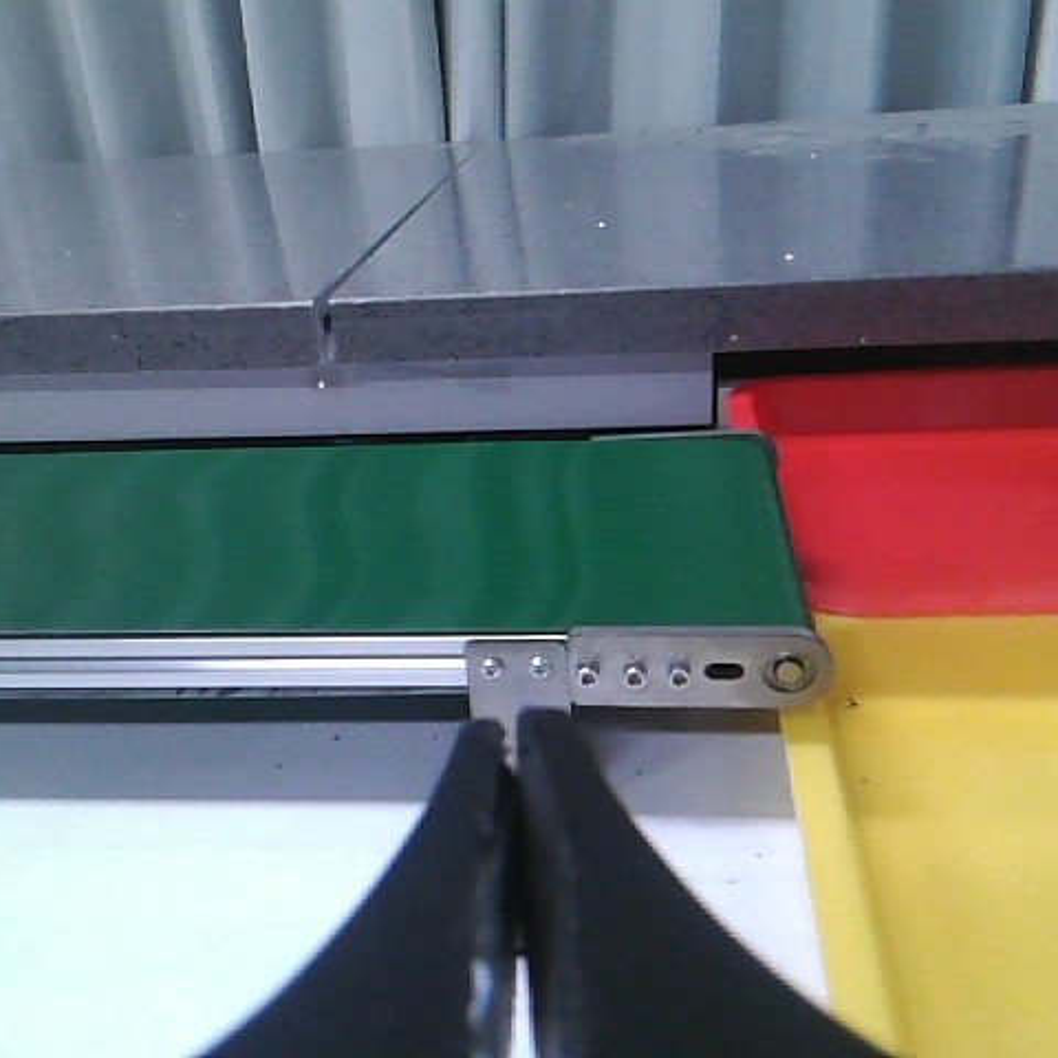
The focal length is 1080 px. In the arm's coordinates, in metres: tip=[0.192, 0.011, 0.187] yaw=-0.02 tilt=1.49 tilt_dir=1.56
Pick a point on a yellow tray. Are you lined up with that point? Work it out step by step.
Yellow tray: at (1041, 838)
Spot straight below the gripper: below the picture
Error right in the picture ~ 0.141 m
Error up in the picture ~ 0.171 m
Picture right, in the arm's axes = (cos(yaw), sin(yaw)) = (cos(-0.02), sin(-0.02)) = (1.000, -0.020)
Picture up, in the arm's axes = (-sin(yaw), cos(yaw)) = (0.020, 1.000)
Move = error right * picture right + error up * picture up = 0.141 * (1.000, -0.020) + 0.171 * (0.020, 1.000) = (0.144, 0.168) m
Target = tip + move = (0.192, 0.011) + (0.144, 0.168) = (0.336, 0.179) m
Length of the move = sqrt(0.144**2 + 0.168**2) = 0.221 m
Lined up (within 0.02 m)? 0.221 >= 0.02, so no
